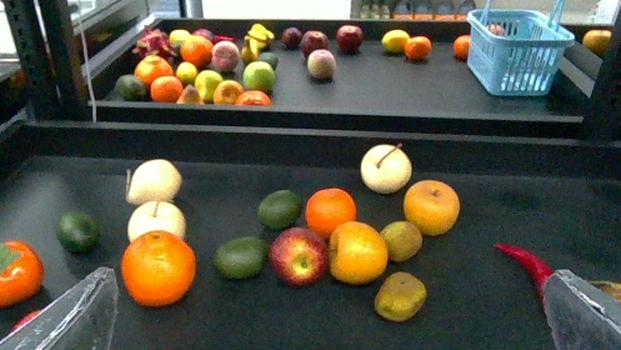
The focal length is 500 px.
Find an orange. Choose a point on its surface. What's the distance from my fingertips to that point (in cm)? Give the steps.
Where the fingertips would meet: at (325, 288), depth ≈ 10.0 cm
Orange: at (159, 264), depth ≈ 62.1 cm
Ahead = object depth − fingertip depth = 62.1 − 10.0 = 52.1 cm
Right of the fingertips ≈ -16.7 cm
Down from the fingertips ≈ 8.8 cm
Straight-line distance = √(ahead² + right² + down²) = √(52.1² + (-16.7)² + 8.8²) = 55.4 cm
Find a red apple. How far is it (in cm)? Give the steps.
Pixel: (299, 251)
Edges: (278, 235), (320, 277)
Apparent size = √((320 − 278)² + (277 − 235)²) = 59 px
Real size ≈ 7.9 cm
Depth = focal length × real size ÷ apparent size = 500 × 7.9 ÷ 59 = 66.9 cm
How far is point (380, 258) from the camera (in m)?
0.67
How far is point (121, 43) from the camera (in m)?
1.46
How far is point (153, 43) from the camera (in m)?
1.40
